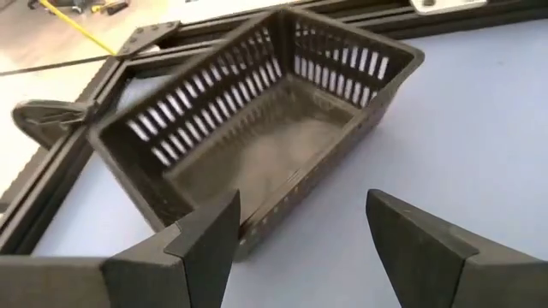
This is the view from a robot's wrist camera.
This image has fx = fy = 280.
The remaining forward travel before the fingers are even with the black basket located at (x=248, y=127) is 9.9 cm.
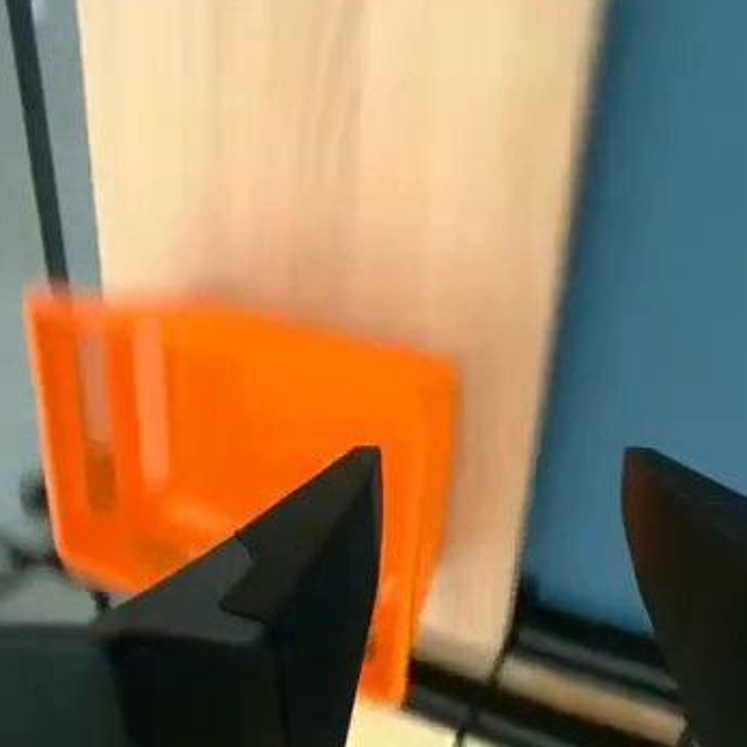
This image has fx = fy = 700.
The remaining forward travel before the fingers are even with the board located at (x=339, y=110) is 16.0 cm.
